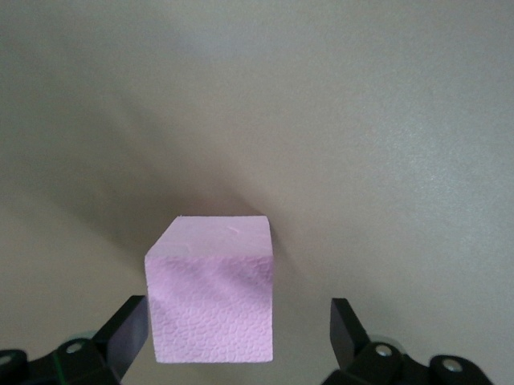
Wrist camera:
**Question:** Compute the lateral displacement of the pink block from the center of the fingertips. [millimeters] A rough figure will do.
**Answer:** left 12 millimetres

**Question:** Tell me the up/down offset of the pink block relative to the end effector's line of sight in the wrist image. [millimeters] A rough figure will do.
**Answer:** up 33 millimetres

